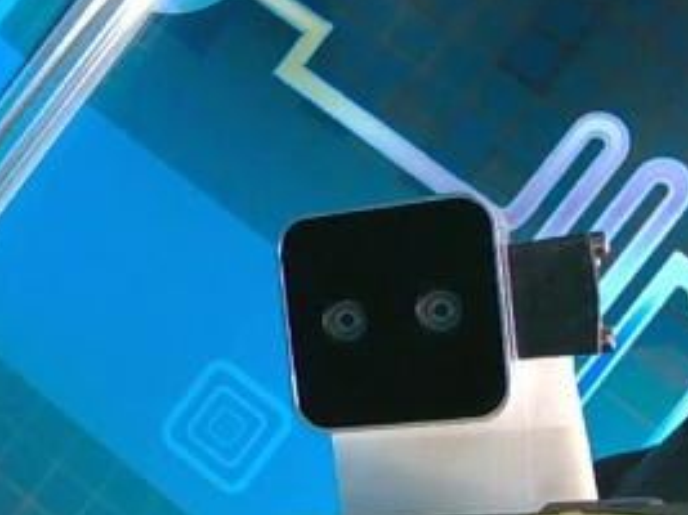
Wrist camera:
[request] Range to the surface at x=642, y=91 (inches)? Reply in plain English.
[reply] The camera depth at the surface at x=642, y=91 is 27.9 inches.
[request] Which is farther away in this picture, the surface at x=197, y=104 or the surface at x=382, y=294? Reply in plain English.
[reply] From the camera's viewpoint, the farther of the surface at x=197, y=104 and the surface at x=382, y=294 is the surface at x=197, y=104.
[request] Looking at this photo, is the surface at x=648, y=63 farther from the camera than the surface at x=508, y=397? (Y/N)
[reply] Y
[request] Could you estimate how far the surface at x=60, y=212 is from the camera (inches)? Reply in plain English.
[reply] Measured from the camera, the surface at x=60, y=212 is 29.2 inches away.
